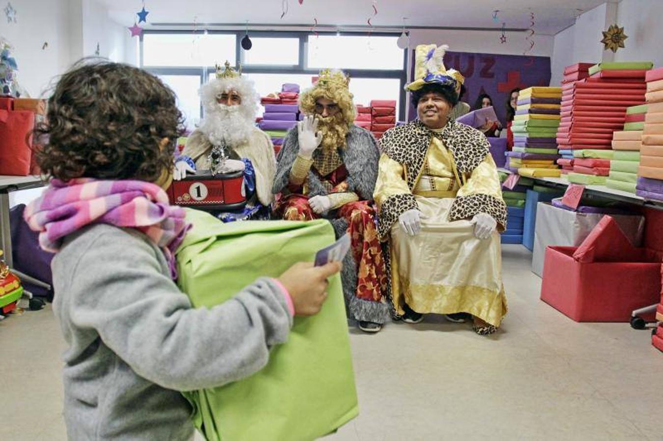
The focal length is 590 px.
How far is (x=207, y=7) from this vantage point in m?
7.32

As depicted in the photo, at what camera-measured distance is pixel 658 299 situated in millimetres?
3146

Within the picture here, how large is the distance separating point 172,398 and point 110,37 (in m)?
7.99

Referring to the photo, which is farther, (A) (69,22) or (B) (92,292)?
(A) (69,22)

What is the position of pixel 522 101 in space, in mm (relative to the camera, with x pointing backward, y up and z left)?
(-4879, 996, -1595)

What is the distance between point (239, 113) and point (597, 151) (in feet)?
7.36

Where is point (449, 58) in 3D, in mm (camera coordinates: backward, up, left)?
(-7883, 2184, -1586)

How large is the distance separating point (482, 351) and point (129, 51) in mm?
7755

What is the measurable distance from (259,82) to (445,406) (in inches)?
289

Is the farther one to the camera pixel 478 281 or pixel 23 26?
pixel 23 26

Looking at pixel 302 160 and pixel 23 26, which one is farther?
pixel 23 26

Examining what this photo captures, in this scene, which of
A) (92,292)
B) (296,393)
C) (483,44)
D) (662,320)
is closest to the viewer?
(92,292)

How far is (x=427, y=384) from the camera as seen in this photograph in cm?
233

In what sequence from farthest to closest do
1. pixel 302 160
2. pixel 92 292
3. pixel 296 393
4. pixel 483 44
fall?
pixel 483 44
pixel 302 160
pixel 296 393
pixel 92 292

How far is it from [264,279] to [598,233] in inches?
110

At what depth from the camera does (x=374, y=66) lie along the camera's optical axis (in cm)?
862

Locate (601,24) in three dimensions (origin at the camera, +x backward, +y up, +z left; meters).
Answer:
(-6.54, 2.19, -3.02)

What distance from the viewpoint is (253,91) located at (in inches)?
150

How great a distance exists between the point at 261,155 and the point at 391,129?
808 mm

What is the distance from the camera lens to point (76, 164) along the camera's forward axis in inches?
33.0

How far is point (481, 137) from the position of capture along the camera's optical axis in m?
3.33

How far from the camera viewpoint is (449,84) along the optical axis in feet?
10.6

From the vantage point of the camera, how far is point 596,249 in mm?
3211
